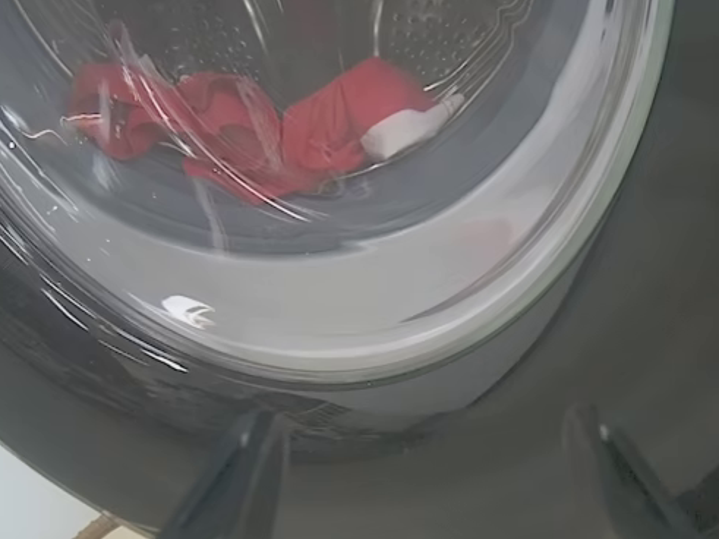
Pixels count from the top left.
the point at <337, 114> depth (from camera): 0.45 m
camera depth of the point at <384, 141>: 0.45 m
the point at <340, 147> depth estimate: 0.45 m
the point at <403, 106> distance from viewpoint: 0.45 m
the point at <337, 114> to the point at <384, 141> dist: 0.03 m
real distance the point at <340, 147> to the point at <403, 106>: 0.05 m
